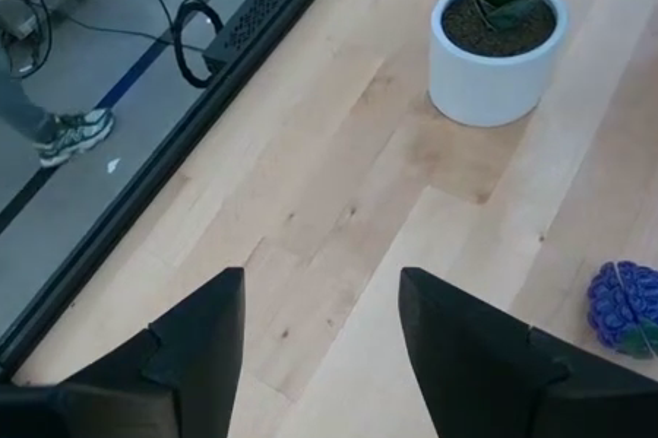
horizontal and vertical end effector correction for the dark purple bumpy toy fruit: 190 mm to the right, 88 mm down
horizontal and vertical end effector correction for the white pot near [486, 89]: 141 mm to the right, 20 mm up
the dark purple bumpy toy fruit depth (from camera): 264 mm
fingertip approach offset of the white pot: 268 mm
